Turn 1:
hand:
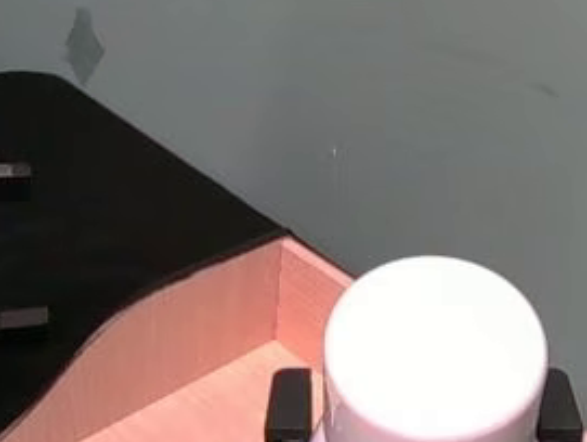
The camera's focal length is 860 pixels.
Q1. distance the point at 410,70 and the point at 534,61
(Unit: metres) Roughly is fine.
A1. 0.09

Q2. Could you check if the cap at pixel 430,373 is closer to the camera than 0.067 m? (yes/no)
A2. no

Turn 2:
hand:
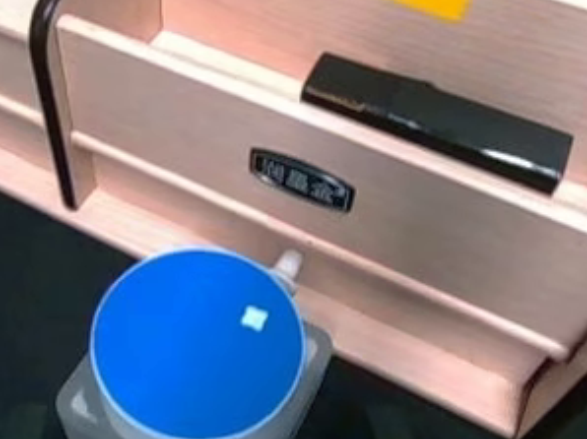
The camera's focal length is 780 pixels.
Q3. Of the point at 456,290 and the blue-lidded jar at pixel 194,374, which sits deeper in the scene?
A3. point at 456,290

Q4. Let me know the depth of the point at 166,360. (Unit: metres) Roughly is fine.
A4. 0.19

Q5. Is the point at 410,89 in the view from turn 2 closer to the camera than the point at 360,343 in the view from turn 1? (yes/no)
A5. no

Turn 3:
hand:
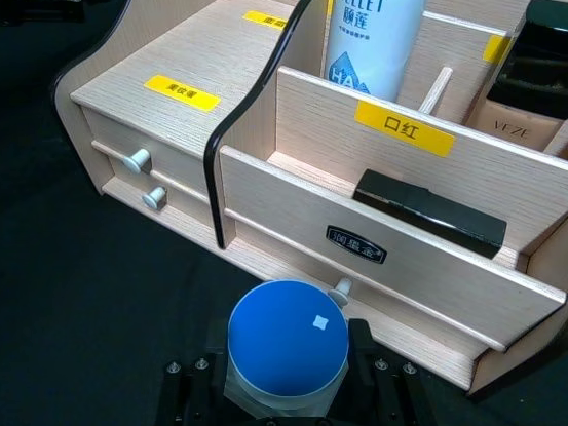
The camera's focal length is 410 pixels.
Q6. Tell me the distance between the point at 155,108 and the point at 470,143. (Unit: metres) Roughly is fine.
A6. 0.17

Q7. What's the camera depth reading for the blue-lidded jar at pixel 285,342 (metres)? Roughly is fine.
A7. 0.16

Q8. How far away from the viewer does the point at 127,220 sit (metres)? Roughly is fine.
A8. 0.28

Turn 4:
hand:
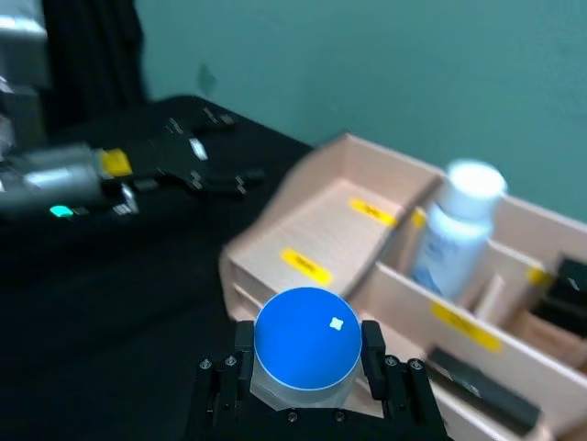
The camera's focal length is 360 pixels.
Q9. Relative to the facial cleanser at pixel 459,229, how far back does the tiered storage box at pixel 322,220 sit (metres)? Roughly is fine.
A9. 0.12

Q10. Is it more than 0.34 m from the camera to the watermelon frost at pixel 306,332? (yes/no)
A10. no

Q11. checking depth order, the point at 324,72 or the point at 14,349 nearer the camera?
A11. point at 14,349

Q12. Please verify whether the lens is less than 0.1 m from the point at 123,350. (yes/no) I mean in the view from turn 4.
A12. no

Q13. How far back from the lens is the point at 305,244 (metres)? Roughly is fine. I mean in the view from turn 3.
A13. 0.22

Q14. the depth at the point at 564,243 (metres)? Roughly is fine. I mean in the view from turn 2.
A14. 0.19

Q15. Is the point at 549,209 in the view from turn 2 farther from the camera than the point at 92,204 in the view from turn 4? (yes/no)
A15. no

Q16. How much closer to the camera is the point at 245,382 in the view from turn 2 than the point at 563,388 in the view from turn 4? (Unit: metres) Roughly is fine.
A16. 0.03

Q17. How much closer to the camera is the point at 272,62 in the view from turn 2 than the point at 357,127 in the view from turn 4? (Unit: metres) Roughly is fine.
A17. 0.31

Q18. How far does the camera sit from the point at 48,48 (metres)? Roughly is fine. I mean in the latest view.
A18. 0.81

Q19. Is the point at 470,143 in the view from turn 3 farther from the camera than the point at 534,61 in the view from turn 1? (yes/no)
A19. no

